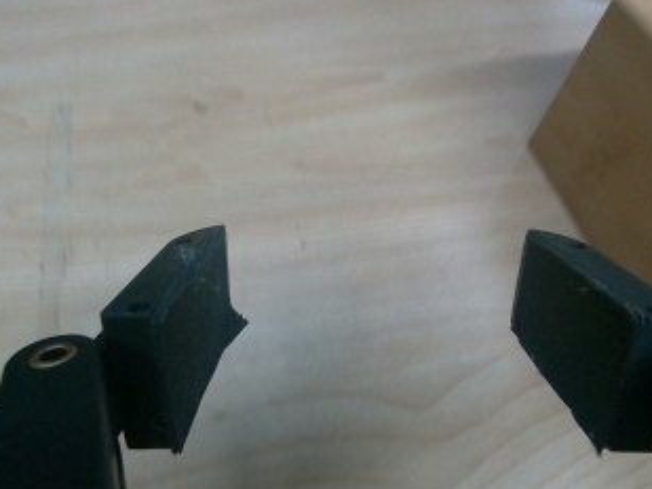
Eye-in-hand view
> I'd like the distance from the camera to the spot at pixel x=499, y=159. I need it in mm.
209
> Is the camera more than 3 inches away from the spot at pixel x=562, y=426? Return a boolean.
True
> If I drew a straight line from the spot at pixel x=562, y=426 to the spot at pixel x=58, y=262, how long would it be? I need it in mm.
191
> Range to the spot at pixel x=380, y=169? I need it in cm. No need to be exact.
20
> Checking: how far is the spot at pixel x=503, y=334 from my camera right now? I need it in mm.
166
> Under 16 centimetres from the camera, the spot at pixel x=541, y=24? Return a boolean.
False
